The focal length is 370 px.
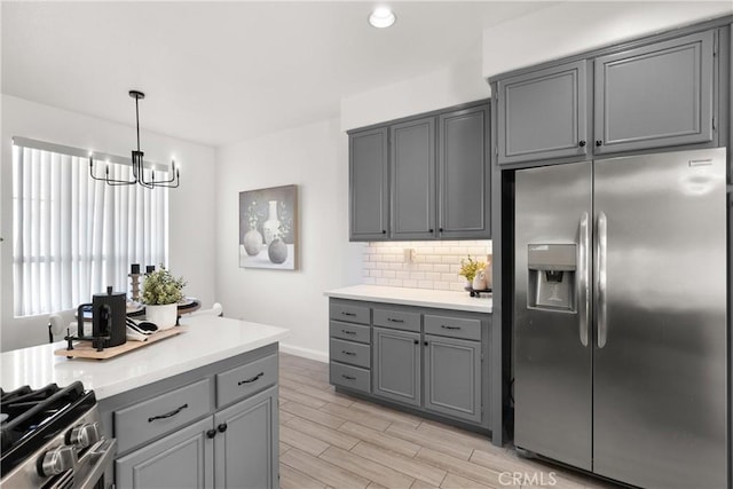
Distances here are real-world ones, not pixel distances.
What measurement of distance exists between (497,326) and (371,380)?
1.21 metres

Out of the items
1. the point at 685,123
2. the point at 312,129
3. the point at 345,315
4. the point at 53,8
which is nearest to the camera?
the point at 685,123

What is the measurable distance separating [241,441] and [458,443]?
1.58 m

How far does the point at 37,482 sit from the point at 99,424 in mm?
253

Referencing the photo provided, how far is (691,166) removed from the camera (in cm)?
185

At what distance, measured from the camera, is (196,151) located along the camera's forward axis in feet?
17.2

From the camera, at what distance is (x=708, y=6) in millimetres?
1828

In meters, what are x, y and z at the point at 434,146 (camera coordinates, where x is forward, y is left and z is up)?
(3.11, -0.58, 0.84)

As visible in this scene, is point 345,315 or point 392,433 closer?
point 392,433

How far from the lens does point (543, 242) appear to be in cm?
225

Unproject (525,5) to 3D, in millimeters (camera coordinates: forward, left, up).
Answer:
(2264, -983, 1483)

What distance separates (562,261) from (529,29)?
4.90 feet

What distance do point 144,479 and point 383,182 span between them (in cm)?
268

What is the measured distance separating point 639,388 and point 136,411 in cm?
238

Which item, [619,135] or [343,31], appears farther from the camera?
[343,31]

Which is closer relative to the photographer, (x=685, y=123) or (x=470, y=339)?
(x=685, y=123)

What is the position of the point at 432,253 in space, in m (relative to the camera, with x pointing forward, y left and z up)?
(3.48, -0.63, -0.09)

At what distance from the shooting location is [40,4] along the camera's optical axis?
2.21 metres

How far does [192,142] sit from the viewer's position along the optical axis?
5.17 meters

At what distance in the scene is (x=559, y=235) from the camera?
86.3 inches

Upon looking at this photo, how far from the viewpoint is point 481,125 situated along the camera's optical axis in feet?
9.45

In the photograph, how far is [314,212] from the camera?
14.4 feet

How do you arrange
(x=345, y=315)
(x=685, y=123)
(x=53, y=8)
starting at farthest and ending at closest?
1. (x=345, y=315)
2. (x=53, y=8)
3. (x=685, y=123)
